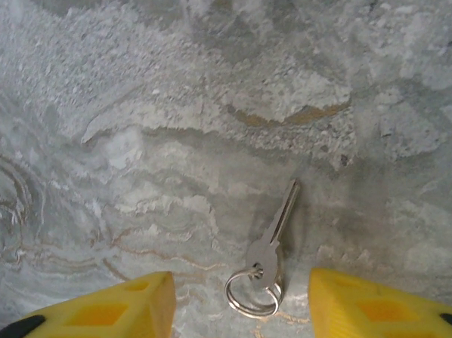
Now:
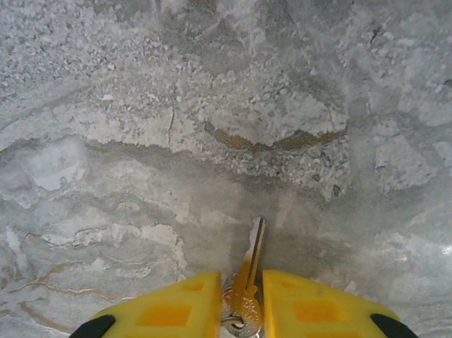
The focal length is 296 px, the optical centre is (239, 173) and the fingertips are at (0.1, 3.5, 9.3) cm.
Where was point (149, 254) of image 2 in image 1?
[189, 221]
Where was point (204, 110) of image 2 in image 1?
[227, 95]
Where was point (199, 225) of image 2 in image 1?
[227, 196]
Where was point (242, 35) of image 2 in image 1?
[253, 26]
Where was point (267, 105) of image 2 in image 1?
[278, 85]
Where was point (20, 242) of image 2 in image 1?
[101, 211]
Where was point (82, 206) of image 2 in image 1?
[140, 181]
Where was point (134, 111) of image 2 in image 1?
[174, 101]
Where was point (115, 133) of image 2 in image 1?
[161, 120]
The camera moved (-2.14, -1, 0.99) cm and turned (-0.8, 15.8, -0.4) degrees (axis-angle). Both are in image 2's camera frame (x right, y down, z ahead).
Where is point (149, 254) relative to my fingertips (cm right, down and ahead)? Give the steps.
In image 1: (189, 221)
Lens distortion: small
Without the rotation = (189, 221) rotated by (0.8, -15.8, 0.4) degrees = (98, 220)
Parallax in x = 98 - 149 = -51 px
Pixels from centre = 98 - 239 = -141 px
Depth = (focal length · move right - pixels from centre · move ahead) / parallax = (296 · (-2.14) - (-141) · 0.99) / (-51) = (-633.44 - (-139.59)) / (-51) = -493.85 / (-51) = 9.7 cm
Right of the camera = (x - centre x) · depth / focal length = (149 - 239) · 9.7 / 296 = -2.9 cm
Down from the camera = (y - centre y) · depth / focal length = (254 - 173) · 9.7 / 296 = 2.7 cm
From the fingertips = (right, down, depth) - fingertips = (-2.9, 2.7, 9.7) - (0.1, 3.5, 9.3) = (-3.0, -0.8, 0.4) cm
Between the fingers? maybe
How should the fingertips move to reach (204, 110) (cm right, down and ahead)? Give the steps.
In image 1: (227, 95)
Lens distortion: small
Without the rotation = (227, 95) rotated by (0.8, -15.8, 0.4) degrees = (143, 86)
Parallax in x = 143 - 204 = -61 px
Pixels from centre = 143 - 239 = -96 px
Depth = (focal length · move right - pixels from centre · move ahead) / parallax = (296 · (-2.14) - (-96) · 0.99) / (-61) = (-633.44 - (-95.04)) / (-61) = -538.4 / (-61) = 8.8 cm
Right of the camera = (x - centre x) · depth / focal length = (204 - 239) · 8.8 / 296 = -1.0 cm
Down from the camera = (y - centre y) · depth / focal length = (110 - 173) · 8.8 / 296 = -1.9 cm
From the fingertips = (right, down, depth) - fingertips = (-1.0, -1.9, 8.8) - (0.1, 3.5, 9.3) = (-1.1, -5.4, -0.5) cm
Between the fingers? no
